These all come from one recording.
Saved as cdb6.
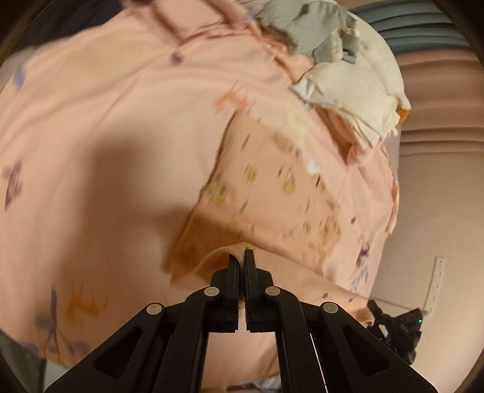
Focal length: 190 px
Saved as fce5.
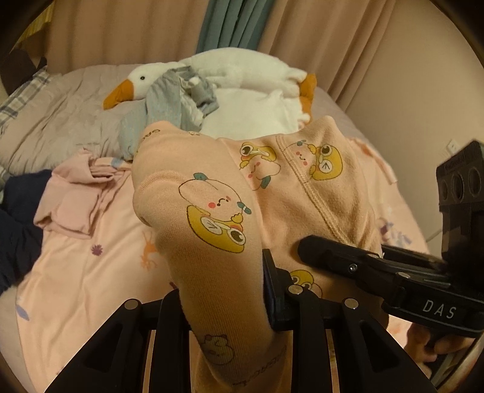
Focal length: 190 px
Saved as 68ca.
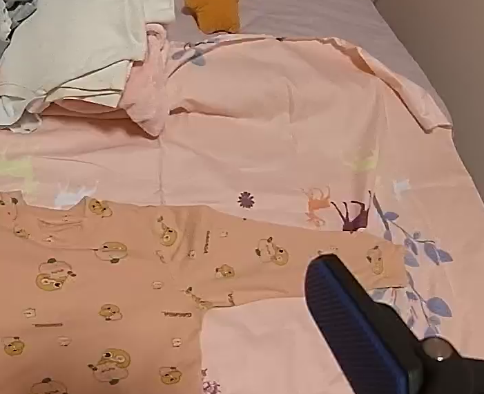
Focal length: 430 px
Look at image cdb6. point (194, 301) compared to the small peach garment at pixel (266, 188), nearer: point (194, 301)
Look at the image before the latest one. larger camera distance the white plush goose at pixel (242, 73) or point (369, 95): point (369, 95)
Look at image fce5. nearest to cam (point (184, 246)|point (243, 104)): point (184, 246)
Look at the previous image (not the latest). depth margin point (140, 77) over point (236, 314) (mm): 422
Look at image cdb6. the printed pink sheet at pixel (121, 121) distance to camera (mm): 174
